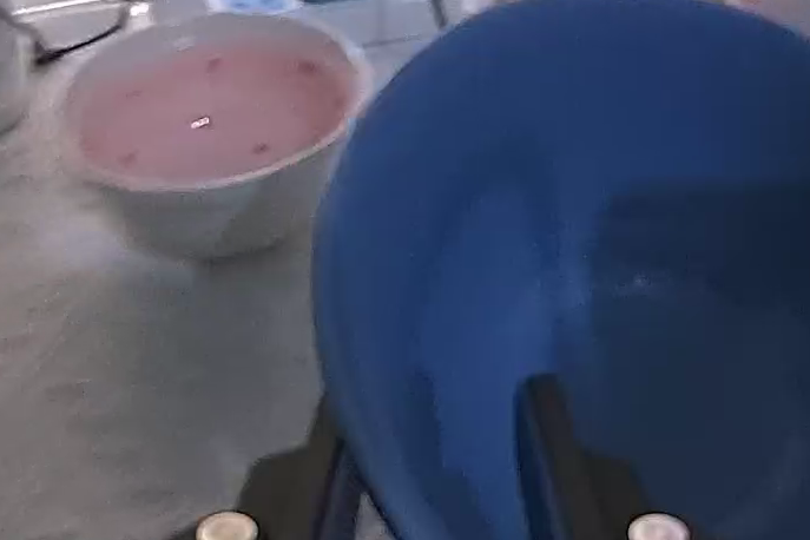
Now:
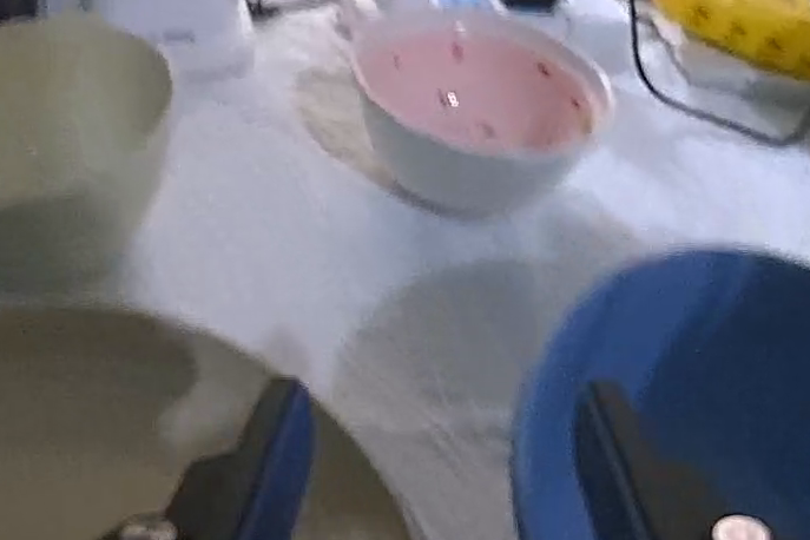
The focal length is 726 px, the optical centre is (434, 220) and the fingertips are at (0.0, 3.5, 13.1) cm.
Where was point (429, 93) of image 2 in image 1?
[173, 122]
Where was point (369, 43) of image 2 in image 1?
[88, 78]
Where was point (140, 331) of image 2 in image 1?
out of view
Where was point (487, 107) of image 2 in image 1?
[253, 123]
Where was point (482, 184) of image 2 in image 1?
[235, 216]
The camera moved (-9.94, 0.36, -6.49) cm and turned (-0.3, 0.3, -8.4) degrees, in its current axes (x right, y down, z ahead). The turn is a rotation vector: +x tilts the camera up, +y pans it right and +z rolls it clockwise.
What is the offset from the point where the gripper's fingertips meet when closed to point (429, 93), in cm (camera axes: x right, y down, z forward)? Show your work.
Match in image 1: (173, 122)
Lens distortion: small
Without the rotation = (173, 122) rotated by (0.3, -0.3, 8.4) degrees = (186, 80)
Shift in x = 186 − 429 = -243 px
Pixels from centre = 186 − 434 = -248 px
Depth = (focal length × move right − pixels from centre × move ahead) / shift = (726 × (-9.94) − (-248) × (-6.49)) / (-243) = (-7216.44 − 1609.52) / (-243) = -8825.96 / (-243) = 36.3 cm
Right of the camera = (x − centre x) × depth / focal length = (429 − 434) × 36.3 / 726 = -0.2 cm
Down from the camera = (y − centre y) × depth / focal length = (93 − 220) × 36.3 / 726 = -6.3 cm
From the fingertips = (right, down, depth) − fingertips = (-0.2, -6.3, 36.3) − (0.0, 3.5, 13.1) = (-0.2, -9.8, 23.2) cm
If I closed now, would that point be between the fingertips? no
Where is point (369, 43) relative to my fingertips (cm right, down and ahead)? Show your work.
Match in image 1: (88, 78)
Lens distortion: too large to triangulate
Depth ≈ 32.5 cm
Right of the camera ≈ -3.0 cm
Down from the camera ≈ -8.1 cm
From the fingertips = (right, down, depth) − fingertips = (-3.0, -8.1, 32.5) − (0.0, 3.5, 13.1) = (-3.0, -11.6, 19.4) cm
If I closed now, would that point be between the fingertips? no
